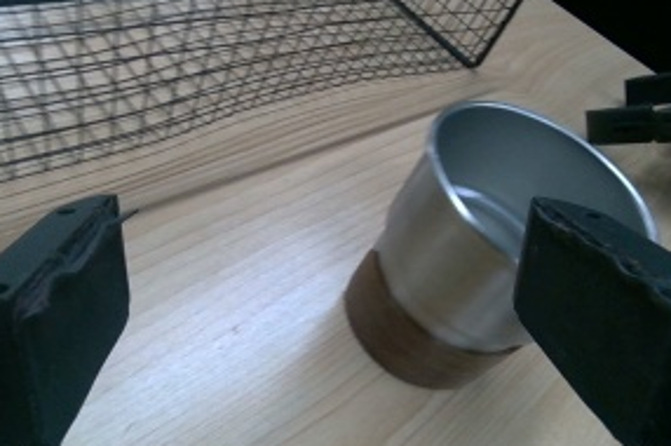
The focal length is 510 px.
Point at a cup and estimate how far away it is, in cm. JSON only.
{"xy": [437, 329], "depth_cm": 16.8}
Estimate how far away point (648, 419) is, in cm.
7.2
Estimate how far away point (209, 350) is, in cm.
18.4
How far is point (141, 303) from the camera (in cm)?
18.9
